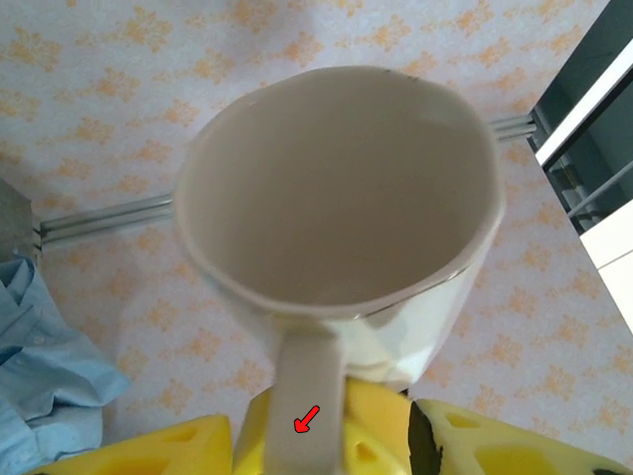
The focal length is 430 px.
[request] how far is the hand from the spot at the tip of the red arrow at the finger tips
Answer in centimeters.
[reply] About 1.0 cm.
